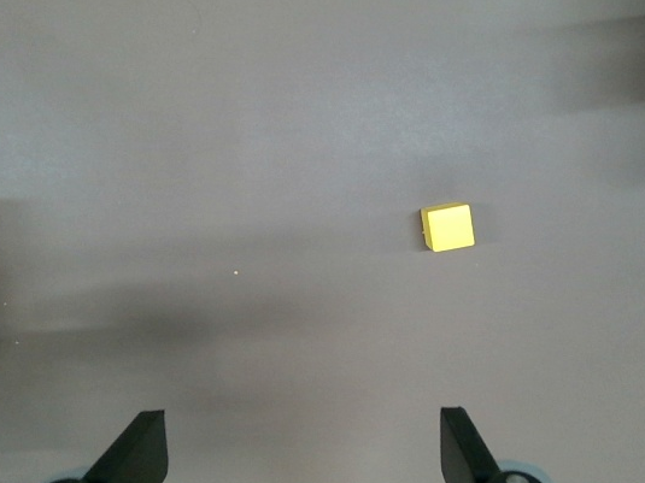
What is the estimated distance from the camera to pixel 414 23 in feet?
1.835

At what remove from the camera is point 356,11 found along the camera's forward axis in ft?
1.835

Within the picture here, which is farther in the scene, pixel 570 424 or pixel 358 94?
pixel 570 424

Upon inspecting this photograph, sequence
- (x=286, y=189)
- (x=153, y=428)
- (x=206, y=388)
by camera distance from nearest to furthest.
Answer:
(x=153, y=428) < (x=286, y=189) < (x=206, y=388)

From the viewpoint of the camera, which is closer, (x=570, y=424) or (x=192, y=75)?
(x=192, y=75)

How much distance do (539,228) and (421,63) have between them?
25.7cm

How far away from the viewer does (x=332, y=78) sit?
1.877ft

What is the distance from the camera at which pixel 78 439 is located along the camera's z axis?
654 millimetres

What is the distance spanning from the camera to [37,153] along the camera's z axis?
595 millimetres

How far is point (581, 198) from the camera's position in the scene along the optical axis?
1.912 ft

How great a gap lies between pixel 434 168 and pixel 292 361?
31.6 centimetres

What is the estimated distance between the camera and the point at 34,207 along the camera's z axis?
606 millimetres

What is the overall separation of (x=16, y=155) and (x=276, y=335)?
0.402 meters

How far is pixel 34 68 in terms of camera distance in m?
0.580

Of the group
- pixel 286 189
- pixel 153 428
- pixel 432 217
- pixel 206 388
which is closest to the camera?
pixel 153 428

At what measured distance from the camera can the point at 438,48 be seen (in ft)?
1.846

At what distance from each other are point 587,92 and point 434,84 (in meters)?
0.189

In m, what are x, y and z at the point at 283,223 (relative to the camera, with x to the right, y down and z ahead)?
(-0.049, -0.023, 0.600)

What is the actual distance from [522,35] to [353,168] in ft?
0.847

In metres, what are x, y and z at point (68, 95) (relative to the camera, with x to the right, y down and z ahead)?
(-0.315, -0.181, 0.584)

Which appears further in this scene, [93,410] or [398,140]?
[93,410]

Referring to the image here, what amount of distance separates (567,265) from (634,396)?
0.699ft

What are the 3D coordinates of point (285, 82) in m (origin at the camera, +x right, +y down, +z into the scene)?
(-0.046, -0.195, 0.574)
